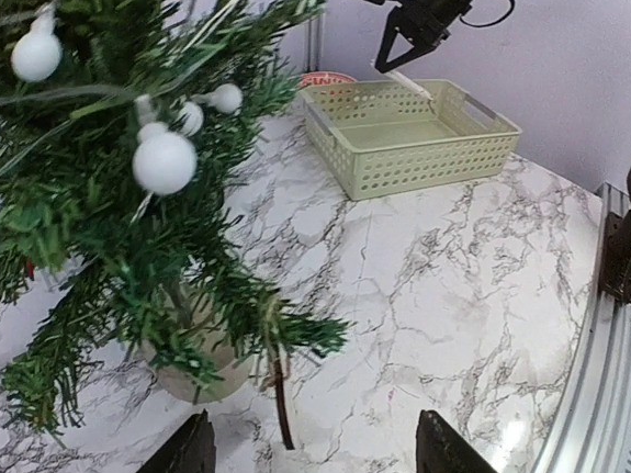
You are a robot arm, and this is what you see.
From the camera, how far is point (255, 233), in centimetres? 42.7 cm.
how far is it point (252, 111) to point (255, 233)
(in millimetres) 242 mm.
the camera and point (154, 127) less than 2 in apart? No.
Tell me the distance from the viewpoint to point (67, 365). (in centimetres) 12.7 cm.
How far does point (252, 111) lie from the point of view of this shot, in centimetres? 19.6 cm.
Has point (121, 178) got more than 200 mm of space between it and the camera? No.
